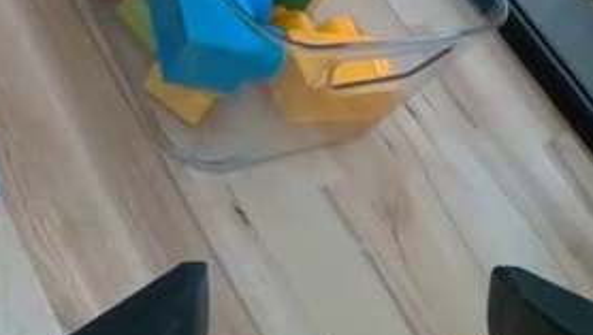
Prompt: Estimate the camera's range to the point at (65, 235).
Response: around 29 cm

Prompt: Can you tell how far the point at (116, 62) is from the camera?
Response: around 36 cm

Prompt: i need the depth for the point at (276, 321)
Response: around 32 cm

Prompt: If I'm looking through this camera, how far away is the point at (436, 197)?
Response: around 41 cm

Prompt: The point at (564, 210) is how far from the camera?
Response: around 46 cm

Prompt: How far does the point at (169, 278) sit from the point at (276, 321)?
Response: around 23 cm

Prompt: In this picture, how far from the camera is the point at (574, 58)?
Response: around 251 cm

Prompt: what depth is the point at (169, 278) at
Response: around 10 cm

